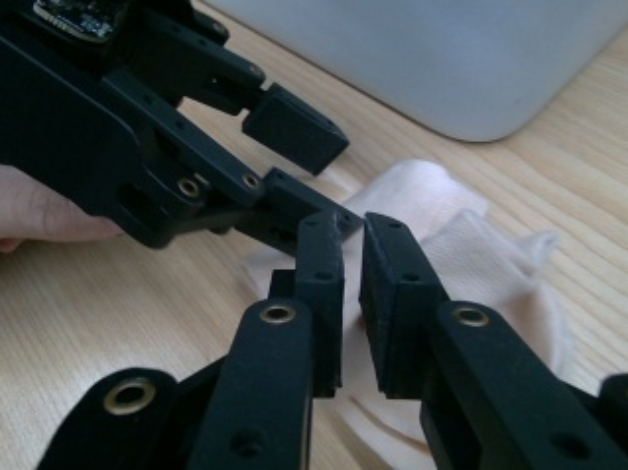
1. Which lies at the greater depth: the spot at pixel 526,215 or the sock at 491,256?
spot at pixel 526,215
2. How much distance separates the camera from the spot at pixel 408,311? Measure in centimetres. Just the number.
6.9
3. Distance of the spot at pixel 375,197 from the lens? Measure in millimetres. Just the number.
167
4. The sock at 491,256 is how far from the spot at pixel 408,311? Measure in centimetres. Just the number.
5.7
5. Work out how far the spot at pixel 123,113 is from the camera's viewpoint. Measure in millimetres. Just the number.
96
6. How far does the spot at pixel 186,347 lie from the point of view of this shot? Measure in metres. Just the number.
0.154
